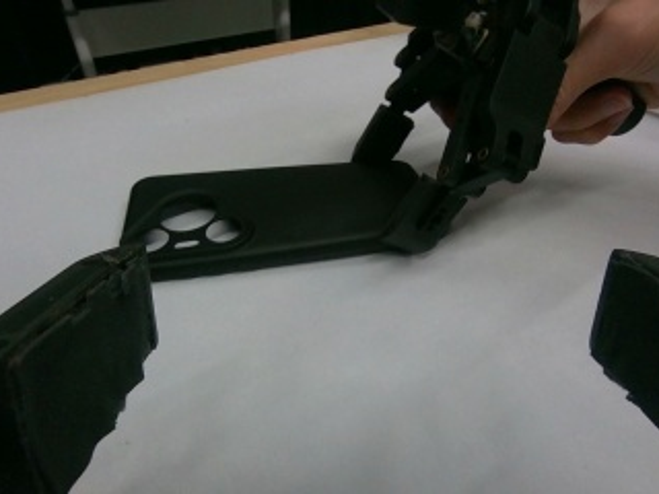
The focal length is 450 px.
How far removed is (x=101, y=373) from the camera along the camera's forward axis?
74 millimetres

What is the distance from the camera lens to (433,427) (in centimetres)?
16.0

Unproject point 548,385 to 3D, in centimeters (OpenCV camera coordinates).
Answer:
(8.6, 5.5, 17.4)

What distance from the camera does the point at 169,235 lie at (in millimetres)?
218

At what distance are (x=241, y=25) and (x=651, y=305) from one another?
6.344ft

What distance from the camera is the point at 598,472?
14.9cm

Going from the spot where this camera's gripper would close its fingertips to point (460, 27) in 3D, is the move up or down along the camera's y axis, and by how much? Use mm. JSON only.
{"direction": "up", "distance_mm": 107}

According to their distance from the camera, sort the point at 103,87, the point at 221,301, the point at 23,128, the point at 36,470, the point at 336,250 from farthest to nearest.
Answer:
the point at 103,87 → the point at 23,128 → the point at 336,250 → the point at 221,301 → the point at 36,470

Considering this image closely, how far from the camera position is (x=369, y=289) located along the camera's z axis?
0.21m

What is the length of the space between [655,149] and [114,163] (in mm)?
381

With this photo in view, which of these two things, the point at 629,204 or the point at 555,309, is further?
the point at 629,204

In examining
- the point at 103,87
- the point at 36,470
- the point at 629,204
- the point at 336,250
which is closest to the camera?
the point at 36,470

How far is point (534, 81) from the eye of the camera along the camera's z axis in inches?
7.08

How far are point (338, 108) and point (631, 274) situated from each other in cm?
31.2

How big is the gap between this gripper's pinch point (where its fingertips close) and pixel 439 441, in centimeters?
7.9

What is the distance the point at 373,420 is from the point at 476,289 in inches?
3.38

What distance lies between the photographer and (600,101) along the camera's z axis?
21.9 centimetres

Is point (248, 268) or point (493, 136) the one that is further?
point (248, 268)

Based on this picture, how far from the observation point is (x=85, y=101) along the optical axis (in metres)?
0.36

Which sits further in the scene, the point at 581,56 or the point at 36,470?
the point at 581,56

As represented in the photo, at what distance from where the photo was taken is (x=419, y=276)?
8.58 inches

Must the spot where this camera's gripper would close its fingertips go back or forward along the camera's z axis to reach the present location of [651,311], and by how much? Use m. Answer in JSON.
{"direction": "back", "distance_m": 0.040}

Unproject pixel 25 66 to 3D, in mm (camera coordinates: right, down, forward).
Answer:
(-945, -560, 1386)

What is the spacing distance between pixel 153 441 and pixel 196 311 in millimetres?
59

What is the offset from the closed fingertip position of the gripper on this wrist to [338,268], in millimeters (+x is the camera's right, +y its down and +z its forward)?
(-6, 3, 107)

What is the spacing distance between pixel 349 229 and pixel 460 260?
0.193ft

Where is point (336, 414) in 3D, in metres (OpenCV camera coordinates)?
(0.003, 0.061, 0.163)
